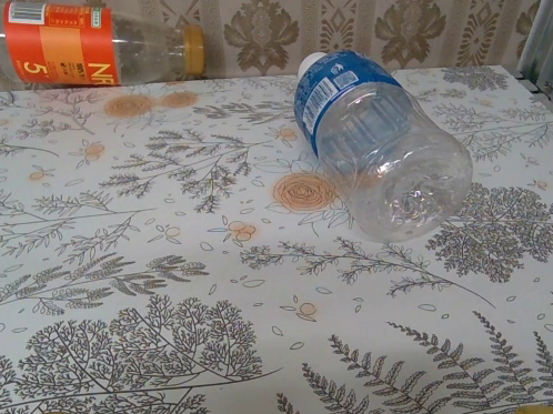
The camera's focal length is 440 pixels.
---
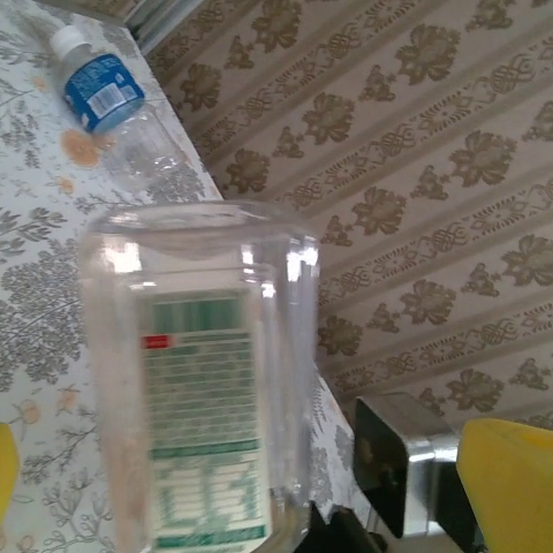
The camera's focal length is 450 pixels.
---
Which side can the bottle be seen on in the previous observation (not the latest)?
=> right
